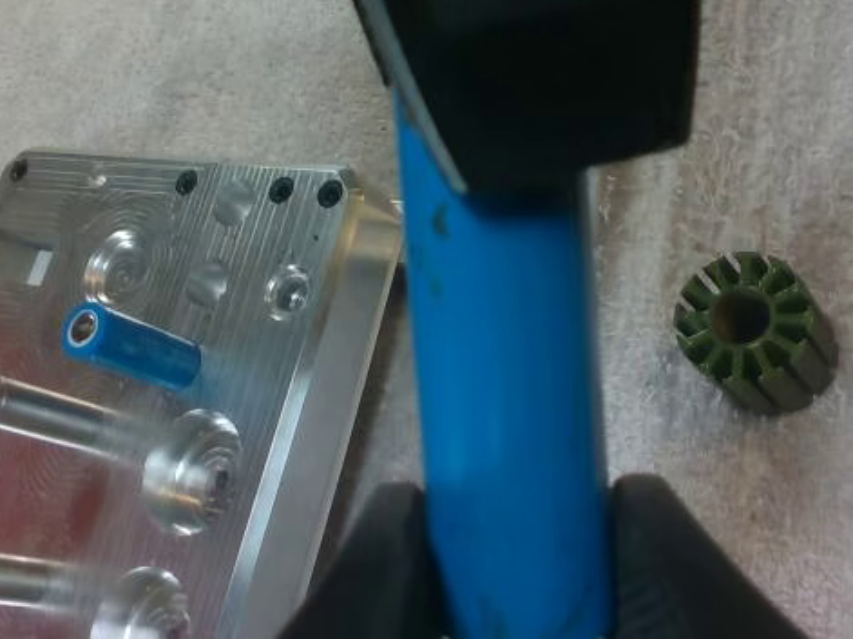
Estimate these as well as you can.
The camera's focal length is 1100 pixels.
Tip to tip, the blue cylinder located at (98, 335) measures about five centimetres.
